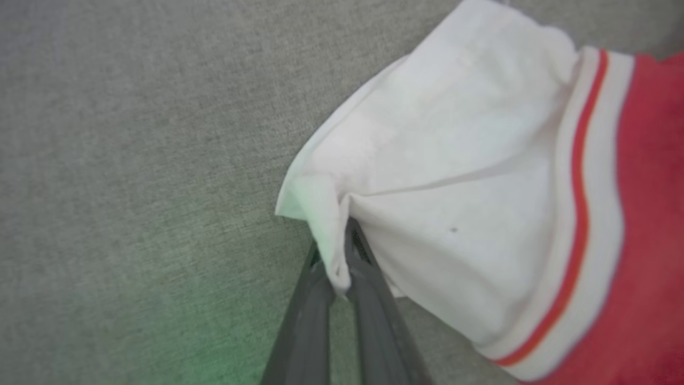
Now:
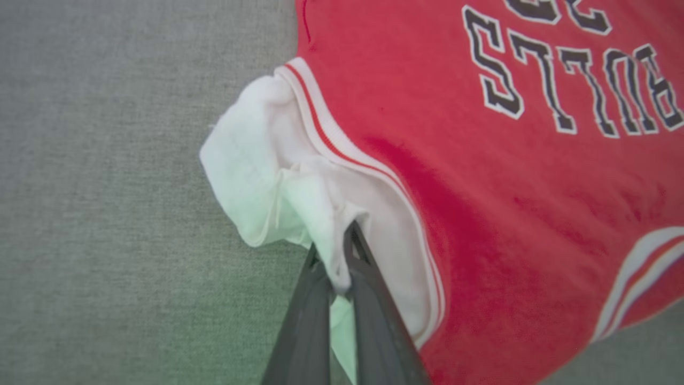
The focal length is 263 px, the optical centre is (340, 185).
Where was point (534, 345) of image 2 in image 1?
out of view
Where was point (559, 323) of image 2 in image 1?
out of view
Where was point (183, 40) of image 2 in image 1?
[166, 317]
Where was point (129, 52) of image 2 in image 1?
[105, 358]
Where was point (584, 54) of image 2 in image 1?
out of view
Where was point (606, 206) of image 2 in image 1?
out of view
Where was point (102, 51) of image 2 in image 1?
[72, 364]
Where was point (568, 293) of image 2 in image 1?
out of view
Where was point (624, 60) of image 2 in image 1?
out of view
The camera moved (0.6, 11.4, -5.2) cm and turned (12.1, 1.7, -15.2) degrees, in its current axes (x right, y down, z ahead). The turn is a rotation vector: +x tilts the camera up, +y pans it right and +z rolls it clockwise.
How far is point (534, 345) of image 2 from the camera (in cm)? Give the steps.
Same point in image 1: out of view, so can't triangulate
Estimated depth: about 10.8 cm
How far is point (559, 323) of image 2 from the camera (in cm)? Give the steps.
Same point in image 1: out of view, so can't triangulate
Estimated depth: about 11.0 cm
